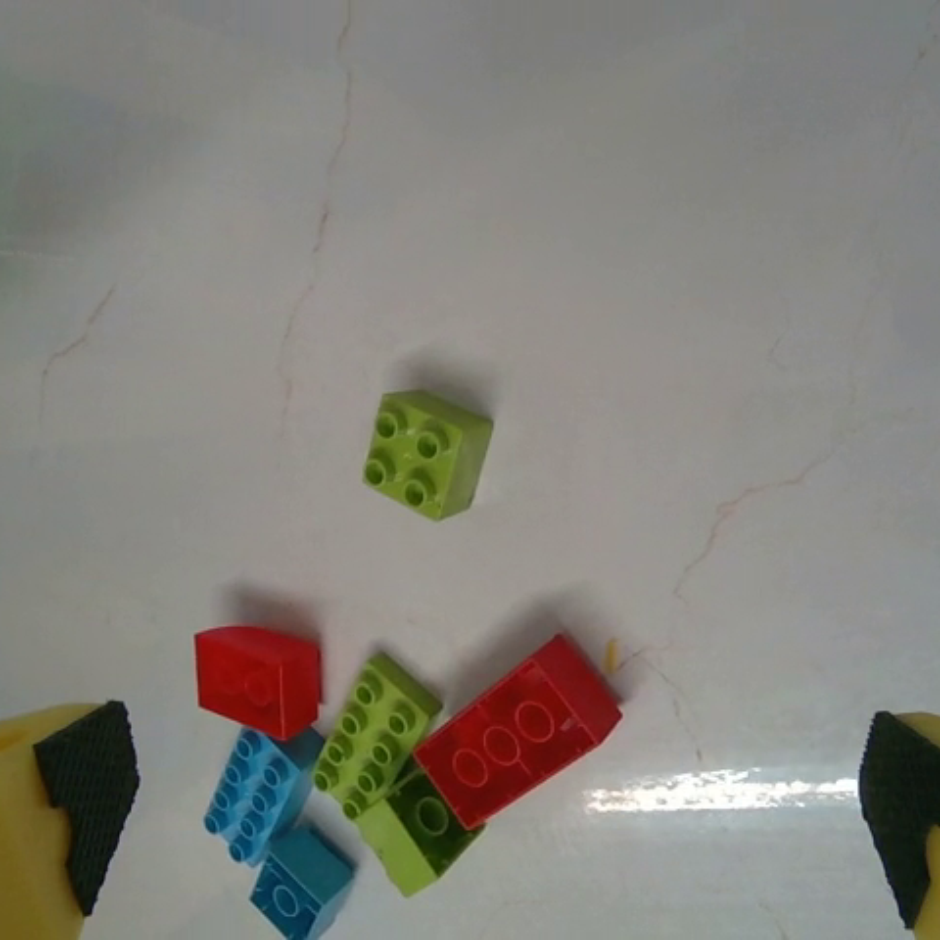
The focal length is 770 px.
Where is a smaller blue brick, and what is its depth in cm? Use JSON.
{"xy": [267, 778], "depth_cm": 29.7}
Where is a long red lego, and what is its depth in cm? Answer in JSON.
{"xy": [551, 709], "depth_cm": 22.7}
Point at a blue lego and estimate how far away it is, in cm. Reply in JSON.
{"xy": [306, 876], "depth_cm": 29.9}
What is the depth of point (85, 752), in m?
0.085
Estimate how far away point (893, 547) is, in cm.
19.2
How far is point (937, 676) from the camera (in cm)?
19.2
